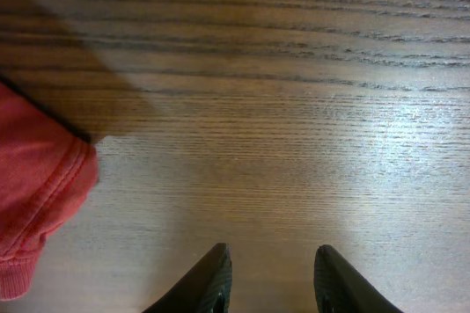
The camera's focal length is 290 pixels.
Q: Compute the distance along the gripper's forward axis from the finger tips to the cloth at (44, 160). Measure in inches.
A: 1.6in
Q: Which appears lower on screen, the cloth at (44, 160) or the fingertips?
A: The fingertips
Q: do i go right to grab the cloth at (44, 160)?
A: Nope
